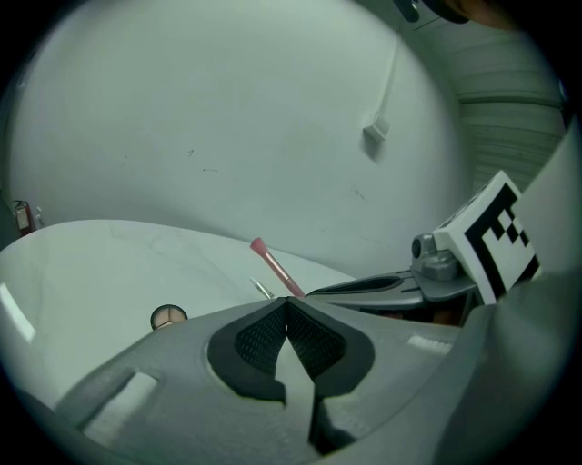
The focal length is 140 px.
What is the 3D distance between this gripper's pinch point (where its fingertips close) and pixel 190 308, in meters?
0.182

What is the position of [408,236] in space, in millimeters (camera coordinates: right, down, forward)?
(744, 38, 694)

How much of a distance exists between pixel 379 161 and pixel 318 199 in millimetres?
320

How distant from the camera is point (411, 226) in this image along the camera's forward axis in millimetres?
669

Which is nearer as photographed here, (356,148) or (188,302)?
(188,302)

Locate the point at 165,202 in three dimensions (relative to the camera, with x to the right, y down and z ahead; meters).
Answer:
(-0.387, -0.087, 0.342)

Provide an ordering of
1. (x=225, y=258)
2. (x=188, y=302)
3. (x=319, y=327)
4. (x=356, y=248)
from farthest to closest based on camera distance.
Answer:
(x=356, y=248) > (x=225, y=258) > (x=188, y=302) > (x=319, y=327)

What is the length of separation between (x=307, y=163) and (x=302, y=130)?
109 millimetres

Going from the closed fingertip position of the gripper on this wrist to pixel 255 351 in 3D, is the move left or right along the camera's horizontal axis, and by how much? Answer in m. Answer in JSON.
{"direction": "left", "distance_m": 0.027}

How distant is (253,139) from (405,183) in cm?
70.9

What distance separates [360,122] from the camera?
0.393 metres

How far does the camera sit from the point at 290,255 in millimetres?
501

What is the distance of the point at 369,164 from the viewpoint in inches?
18.24

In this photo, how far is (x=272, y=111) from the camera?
32.9cm

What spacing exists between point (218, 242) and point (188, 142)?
31.2 centimetres

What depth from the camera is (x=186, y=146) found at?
30.7 cm

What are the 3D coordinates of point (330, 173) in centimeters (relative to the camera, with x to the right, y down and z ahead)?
(14.3, -19.9, 44.2)

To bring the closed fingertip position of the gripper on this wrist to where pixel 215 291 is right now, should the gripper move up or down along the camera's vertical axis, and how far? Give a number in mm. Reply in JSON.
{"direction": "down", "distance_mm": 58}

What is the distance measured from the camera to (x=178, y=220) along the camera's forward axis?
371 millimetres

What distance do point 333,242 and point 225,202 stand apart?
431 millimetres

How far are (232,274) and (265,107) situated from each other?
0.466m

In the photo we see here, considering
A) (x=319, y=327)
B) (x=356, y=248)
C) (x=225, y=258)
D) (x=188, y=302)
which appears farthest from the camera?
(x=356, y=248)

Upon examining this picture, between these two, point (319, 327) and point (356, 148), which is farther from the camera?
point (356, 148)

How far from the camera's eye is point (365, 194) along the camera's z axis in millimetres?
506

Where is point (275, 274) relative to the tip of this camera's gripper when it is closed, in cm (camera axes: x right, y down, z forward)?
(-4.5, 6.4, 24.2)

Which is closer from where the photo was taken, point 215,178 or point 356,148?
point 215,178

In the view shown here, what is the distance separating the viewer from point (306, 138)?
38.2 cm
